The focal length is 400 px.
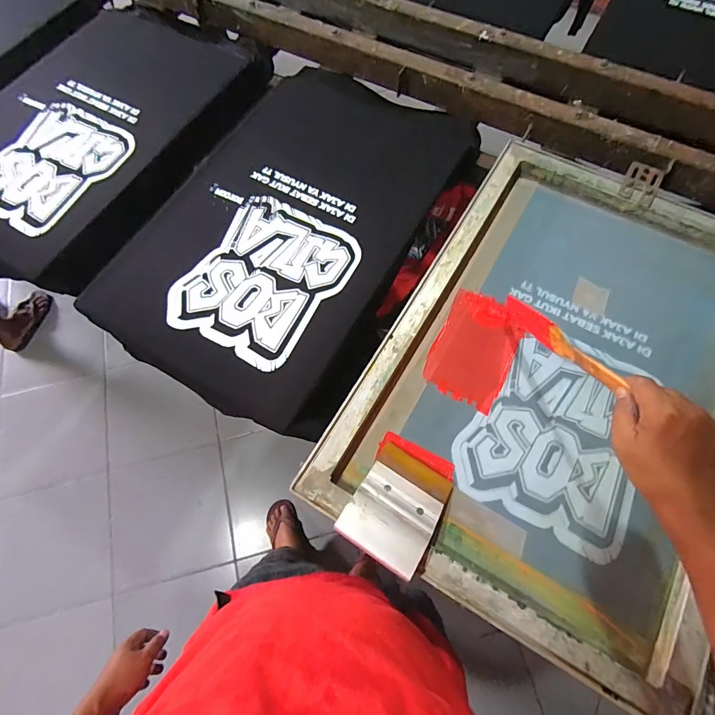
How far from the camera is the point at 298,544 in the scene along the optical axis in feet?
4.275

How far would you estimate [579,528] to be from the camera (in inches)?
19.02

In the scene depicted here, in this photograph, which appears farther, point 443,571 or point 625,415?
point 443,571

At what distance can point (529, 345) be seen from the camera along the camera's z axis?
572 mm

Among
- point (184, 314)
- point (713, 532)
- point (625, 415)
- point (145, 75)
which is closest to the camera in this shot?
point (713, 532)

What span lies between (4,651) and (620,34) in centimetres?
236.9

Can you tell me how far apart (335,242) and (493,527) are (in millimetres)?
471

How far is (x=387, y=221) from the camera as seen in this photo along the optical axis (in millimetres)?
647

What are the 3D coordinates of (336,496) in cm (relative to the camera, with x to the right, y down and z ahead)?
(-2.5, 16.6, 47.8)

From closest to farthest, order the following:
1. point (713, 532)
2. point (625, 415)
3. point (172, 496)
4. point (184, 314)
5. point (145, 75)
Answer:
point (713, 532) → point (625, 415) → point (184, 314) → point (145, 75) → point (172, 496)

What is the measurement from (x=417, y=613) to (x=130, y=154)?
89.9cm

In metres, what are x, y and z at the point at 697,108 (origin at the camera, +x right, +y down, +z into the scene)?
(0.560, -0.410, 0.656)

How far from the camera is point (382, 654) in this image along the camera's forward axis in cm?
32.6

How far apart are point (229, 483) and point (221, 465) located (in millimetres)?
73

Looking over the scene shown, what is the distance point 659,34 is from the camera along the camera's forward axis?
0.842 m

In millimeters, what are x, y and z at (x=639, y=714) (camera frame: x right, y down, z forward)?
(283, 357, 399)

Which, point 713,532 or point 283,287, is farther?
point 283,287

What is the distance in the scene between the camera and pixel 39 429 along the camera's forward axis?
4.901ft

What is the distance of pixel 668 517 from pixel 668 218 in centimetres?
51.0

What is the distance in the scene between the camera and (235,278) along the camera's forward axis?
2.065ft

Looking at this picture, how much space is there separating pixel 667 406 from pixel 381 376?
30.4cm

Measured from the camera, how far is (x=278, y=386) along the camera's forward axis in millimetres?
564

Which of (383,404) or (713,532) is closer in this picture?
(713,532)
